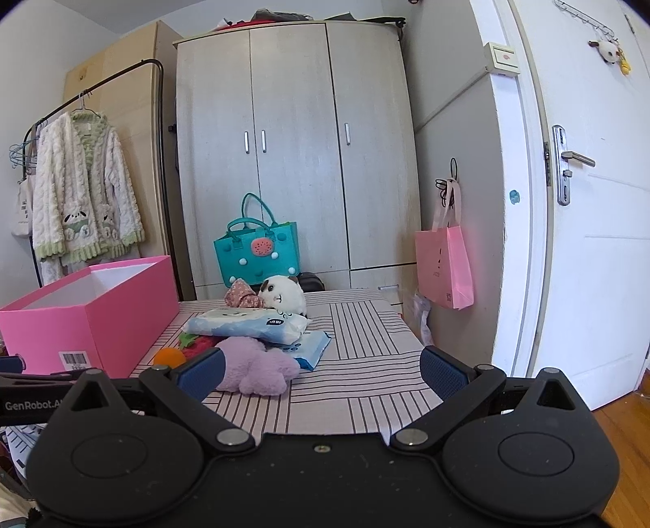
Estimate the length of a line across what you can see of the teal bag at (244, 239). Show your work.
Physical span ≈ 31.4 cm
Endpoints: (214, 247), (296, 228)
Span in the image = √((296 − 214)² + (247 − 228)²) = 84 px
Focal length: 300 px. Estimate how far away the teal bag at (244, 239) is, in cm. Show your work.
Distance from the camera = focal length × physical span ÷ span in the image = 300 × 31.4 ÷ 84 = 112.1 cm
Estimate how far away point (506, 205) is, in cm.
66.0
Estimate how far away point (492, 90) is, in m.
0.582
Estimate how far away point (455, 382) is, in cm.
9.4
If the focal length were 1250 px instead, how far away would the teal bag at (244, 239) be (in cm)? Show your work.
Distance from the camera = focal length × physical span ÷ span in the image = 1250 × 31.4 ÷ 84 = 467.3 cm
